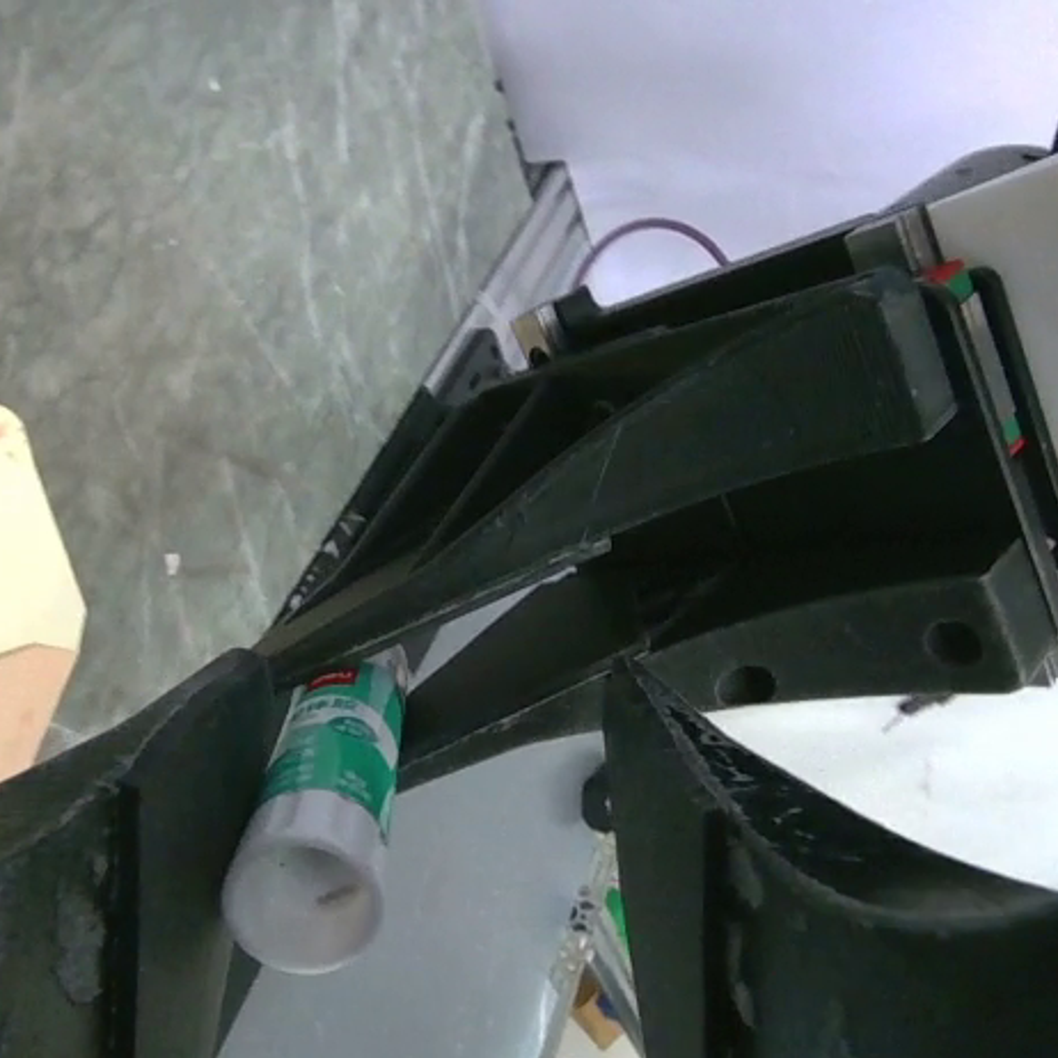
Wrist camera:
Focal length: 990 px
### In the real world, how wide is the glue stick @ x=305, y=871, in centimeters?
1.7 cm or so.

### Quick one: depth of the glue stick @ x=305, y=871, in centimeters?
Estimated at 11.9 cm.

